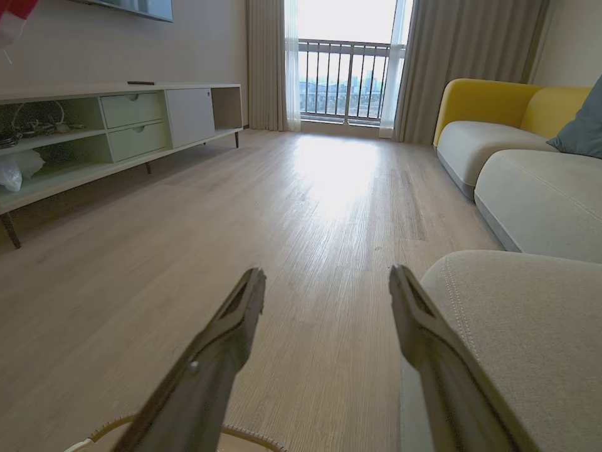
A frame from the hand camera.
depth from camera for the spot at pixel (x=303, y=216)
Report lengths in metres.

Around 1.464 m.

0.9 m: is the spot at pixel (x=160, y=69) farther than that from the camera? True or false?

True.

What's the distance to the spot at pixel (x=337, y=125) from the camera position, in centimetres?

Around 358.4 cm.

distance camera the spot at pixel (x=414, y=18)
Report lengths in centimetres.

Around 302.6 cm.

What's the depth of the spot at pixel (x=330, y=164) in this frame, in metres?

Around 2.352 m.

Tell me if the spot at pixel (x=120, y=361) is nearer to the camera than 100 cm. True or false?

True.

